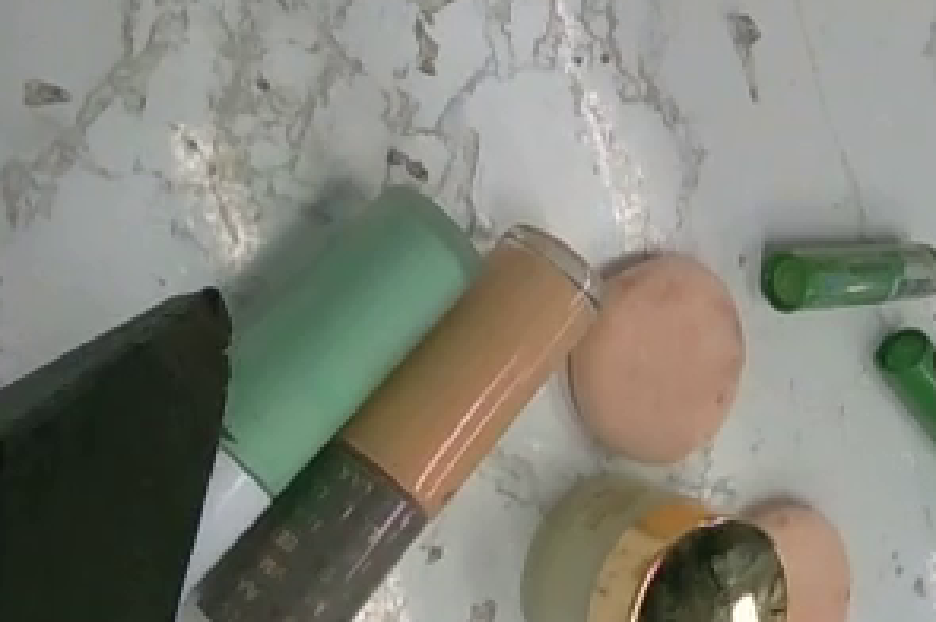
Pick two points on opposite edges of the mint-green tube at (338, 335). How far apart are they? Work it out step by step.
Real span ≈ 3.0 cm
Edges: (285, 286), (382, 377)
Span in pixels = √((382 - 285)² + (377 - 286)²) = 133 px
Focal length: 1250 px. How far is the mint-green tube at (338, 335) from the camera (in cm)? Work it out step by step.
Distance from the camera = focal length × real span / span in pixels = 1250 × 3.0 / 133 = 28.2 cm
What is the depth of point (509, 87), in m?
0.331
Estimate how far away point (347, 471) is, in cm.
28.0
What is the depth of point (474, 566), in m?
0.329
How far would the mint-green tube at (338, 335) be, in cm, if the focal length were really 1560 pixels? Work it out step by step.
Distance from the camera = focal length × real span / span in pixels = 1560 × 3.0 / 133 = 35.2 cm
